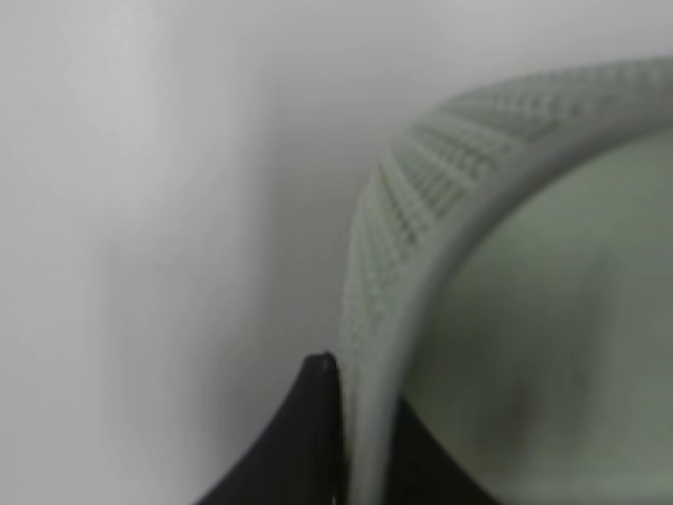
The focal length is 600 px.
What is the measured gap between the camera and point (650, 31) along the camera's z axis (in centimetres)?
18.7

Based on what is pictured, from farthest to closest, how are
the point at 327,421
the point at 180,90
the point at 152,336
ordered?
the point at 152,336, the point at 180,90, the point at 327,421

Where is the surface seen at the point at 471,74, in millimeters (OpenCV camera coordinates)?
(42, -55, 186)

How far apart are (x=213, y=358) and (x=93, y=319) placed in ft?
0.137

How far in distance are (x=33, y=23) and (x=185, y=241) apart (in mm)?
76

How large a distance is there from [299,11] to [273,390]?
4.95 inches

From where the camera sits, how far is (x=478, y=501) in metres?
0.072

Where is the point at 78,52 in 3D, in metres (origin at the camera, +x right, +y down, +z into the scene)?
(-0.075, -0.058, 0.175)

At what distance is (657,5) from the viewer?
0.185 meters

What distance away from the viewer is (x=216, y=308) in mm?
202

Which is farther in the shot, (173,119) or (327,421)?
(173,119)

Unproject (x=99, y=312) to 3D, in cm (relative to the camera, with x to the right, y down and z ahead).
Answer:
(-7.9, 2.0, 19.9)

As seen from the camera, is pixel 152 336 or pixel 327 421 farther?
pixel 152 336

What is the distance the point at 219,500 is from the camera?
0.234ft

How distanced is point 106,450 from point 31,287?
2.53 inches

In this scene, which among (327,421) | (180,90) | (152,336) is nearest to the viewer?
(327,421)

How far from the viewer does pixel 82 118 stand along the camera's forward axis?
0.181m

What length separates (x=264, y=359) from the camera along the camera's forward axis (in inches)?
8.21

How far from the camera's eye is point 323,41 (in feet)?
0.591

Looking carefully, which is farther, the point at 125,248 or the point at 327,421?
the point at 125,248

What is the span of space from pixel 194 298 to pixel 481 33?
12.5 cm

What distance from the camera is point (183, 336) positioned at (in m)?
0.204

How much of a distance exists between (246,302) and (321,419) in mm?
114
